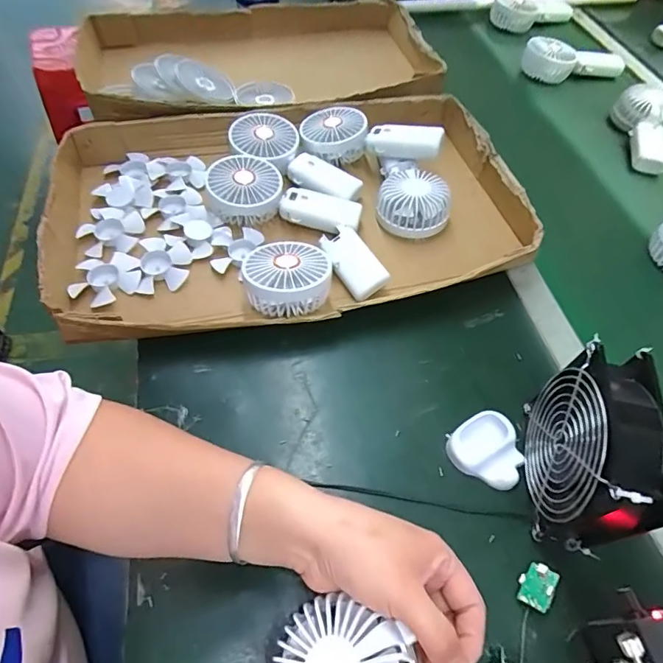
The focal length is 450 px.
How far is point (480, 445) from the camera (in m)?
0.380
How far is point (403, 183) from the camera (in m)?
0.519
